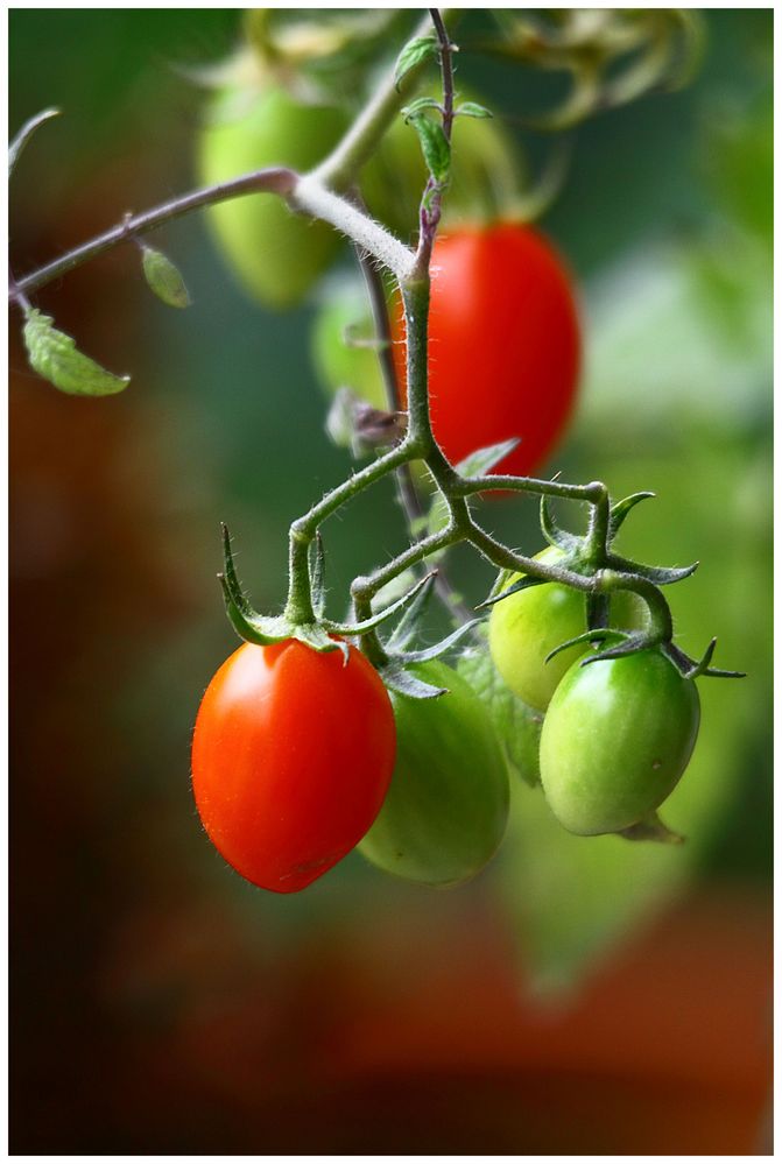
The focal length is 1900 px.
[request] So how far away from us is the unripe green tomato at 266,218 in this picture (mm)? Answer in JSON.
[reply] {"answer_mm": 327}
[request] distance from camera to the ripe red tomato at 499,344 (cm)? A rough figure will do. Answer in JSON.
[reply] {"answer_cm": 31}
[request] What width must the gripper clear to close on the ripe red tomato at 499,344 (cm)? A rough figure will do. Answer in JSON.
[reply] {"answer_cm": 3}
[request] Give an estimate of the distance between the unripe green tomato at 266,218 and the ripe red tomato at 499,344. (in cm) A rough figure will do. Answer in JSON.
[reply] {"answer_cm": 5}
